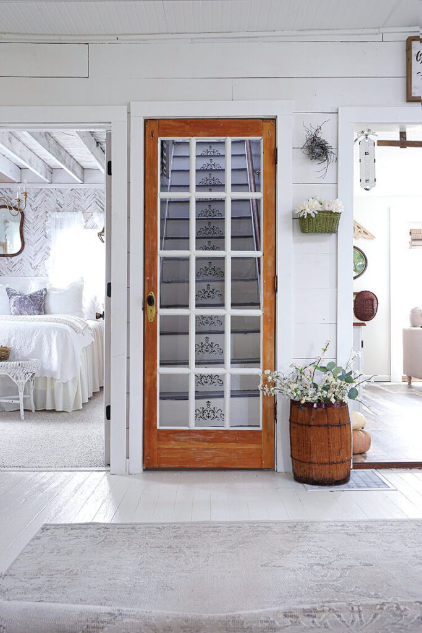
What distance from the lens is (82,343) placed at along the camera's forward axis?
19.0 ft

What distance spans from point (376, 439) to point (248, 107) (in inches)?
104

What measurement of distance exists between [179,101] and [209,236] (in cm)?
84

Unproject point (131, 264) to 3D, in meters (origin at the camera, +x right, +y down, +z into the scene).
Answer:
(-0.49, -0.32, 3.48)

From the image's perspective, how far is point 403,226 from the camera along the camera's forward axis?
321 inches

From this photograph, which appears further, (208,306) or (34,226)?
(34,226)

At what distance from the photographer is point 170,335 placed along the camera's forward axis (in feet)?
11.6

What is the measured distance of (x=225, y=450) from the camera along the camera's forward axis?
3.49 metres

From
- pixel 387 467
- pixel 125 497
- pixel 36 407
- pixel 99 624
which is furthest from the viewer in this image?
pixel 36 407

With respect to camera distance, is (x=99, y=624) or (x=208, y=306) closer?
(x=99, y=624)

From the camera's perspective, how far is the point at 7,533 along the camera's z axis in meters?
2.50

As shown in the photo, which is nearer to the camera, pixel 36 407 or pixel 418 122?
pixel 418 122

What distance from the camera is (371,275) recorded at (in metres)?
8.22

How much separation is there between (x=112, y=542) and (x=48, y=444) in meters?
2.01

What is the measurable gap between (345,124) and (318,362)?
4.80 ft

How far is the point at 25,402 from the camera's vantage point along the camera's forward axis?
5.54 metres

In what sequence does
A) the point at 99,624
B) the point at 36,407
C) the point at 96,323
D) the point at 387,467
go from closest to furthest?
the point at 99,624 → the point at 387,467 → the point at 36,407 → the point at 96,323

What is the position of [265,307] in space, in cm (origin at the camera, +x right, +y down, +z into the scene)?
(34, -6, 349)

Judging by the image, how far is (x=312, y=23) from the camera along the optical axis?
3.36 meters

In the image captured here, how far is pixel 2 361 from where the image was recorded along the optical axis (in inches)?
205

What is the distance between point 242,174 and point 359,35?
1.09m

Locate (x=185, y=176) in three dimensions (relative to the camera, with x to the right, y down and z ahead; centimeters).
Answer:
(-16, -87, 352)

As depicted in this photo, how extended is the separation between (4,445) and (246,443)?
188cm
